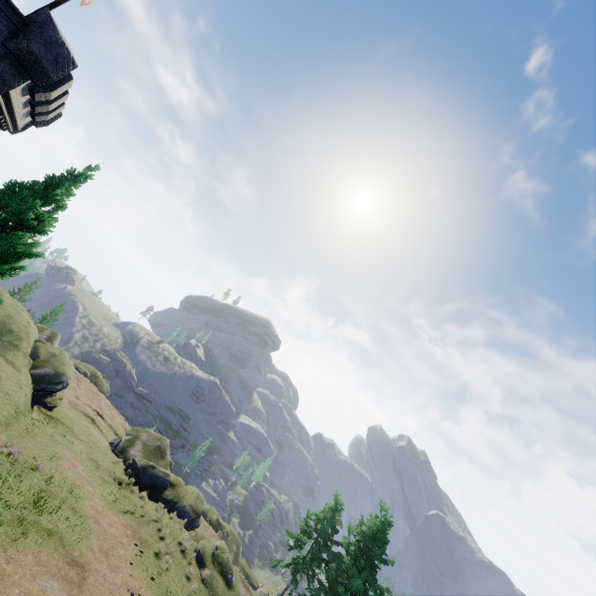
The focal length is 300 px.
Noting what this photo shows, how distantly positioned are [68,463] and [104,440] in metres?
16.2

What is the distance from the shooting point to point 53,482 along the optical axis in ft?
78.1

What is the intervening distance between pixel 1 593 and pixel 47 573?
127 inches

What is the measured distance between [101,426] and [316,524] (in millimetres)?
39235

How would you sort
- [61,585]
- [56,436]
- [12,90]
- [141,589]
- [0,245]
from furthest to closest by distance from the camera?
[56,436] → [141,589] → [61,585] → [12,90] → [0,245]

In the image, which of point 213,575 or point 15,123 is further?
point 213,575

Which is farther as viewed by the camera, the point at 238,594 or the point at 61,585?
the point at 238,594

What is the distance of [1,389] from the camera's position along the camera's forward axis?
28.3 meters

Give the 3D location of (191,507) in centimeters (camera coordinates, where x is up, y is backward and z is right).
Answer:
(-2303, -3269, -1170)

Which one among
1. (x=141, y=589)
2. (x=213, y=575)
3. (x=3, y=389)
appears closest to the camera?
(x=141, y=589)

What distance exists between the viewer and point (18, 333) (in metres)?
40.7

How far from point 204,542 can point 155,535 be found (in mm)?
4618

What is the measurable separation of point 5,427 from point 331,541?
96.6 ft

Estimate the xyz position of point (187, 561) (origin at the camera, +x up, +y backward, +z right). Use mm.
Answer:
(-21739, -24625, -9119)

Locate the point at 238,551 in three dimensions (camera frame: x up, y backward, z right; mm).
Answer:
(-45718, -53688, -10654)

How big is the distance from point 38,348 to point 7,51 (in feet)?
139

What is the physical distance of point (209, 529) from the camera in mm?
51656

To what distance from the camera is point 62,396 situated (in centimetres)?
4219

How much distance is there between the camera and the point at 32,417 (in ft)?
110

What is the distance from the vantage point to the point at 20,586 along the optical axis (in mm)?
14391

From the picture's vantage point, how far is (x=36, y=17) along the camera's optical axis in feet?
36.6

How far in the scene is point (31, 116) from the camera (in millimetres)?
17344

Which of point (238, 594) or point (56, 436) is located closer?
point (238, 594)
